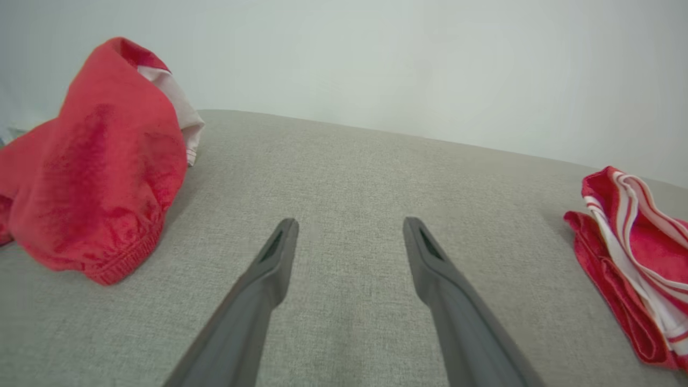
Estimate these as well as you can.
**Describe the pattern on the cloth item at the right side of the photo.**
It is red with white stripes.

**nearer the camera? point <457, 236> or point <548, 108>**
point <457, 236>

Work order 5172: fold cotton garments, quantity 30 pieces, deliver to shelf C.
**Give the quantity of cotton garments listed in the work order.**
The work order lists 30 pieces.

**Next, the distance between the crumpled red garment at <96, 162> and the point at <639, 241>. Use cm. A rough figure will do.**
41

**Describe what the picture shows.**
A pair of dark gripper fingers points over a grey fabric-like surface with a red cloth item on the left, another red and white one on the right, and a pale wall behind.

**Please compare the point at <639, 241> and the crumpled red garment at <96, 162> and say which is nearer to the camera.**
crumpled red garment

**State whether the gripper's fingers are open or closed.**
The gripper's fingers are open.

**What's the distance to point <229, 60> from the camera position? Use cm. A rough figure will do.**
61

